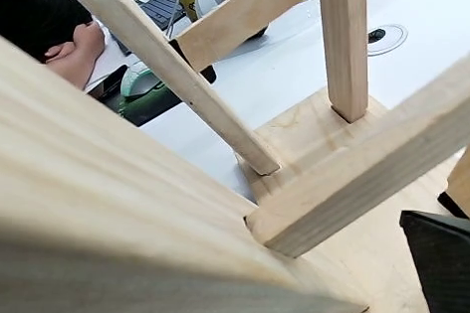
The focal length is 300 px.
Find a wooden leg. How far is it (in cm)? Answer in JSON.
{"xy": [343, 0], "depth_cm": 19.3}
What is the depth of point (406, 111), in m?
0.073
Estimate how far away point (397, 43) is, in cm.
30.5
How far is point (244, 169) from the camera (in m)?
0.261
